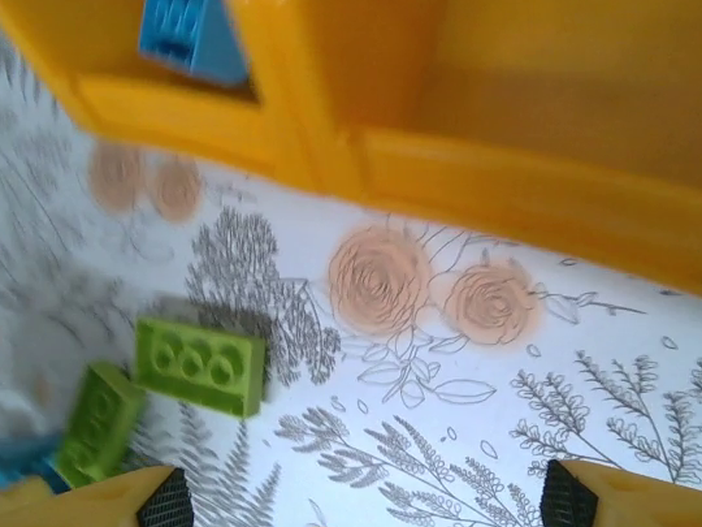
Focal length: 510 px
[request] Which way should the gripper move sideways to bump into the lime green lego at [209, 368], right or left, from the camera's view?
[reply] left
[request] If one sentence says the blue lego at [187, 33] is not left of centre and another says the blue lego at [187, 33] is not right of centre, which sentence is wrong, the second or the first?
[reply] the first
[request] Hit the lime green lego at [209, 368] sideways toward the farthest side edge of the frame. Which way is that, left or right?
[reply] right
